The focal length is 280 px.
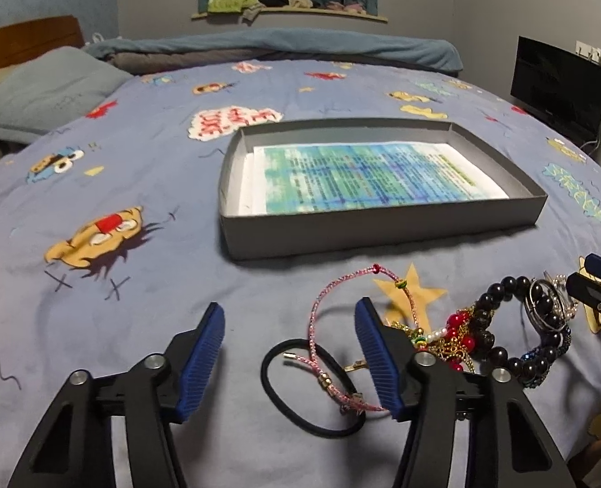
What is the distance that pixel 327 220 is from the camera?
169mm

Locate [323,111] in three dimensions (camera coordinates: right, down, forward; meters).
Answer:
(0.041, -0.232, 0.443)

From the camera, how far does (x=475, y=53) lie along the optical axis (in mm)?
1524

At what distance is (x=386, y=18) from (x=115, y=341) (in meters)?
2.692

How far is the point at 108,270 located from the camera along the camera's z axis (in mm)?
166

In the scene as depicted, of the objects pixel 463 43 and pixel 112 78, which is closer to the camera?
pixel 112 78

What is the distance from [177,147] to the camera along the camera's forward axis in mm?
330

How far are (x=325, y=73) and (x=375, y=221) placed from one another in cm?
77.5

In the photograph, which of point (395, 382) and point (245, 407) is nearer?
point (395, 382)

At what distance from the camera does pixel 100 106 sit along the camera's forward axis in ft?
1.750

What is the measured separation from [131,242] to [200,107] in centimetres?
39.4

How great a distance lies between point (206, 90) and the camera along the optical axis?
58.7 centimetres

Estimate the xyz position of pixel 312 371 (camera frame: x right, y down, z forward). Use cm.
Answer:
(0.7, 6.8, 13.5)

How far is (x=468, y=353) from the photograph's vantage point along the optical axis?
13.9 centimetres

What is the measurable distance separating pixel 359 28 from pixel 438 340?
2.539m

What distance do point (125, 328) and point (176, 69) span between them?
1.166m

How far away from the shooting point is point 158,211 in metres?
0.234

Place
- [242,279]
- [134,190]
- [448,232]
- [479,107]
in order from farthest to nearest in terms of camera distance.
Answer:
1. [479,107]
2. [134,190]
3. [448,232]
4. [242,279]

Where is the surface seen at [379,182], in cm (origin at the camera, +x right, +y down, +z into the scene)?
(8.0, -6.2, 26.5)

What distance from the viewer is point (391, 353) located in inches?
3.13

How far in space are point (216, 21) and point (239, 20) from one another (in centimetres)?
18.3

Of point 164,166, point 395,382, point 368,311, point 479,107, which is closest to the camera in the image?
point 395,382

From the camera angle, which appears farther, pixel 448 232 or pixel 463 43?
pixel 463 43
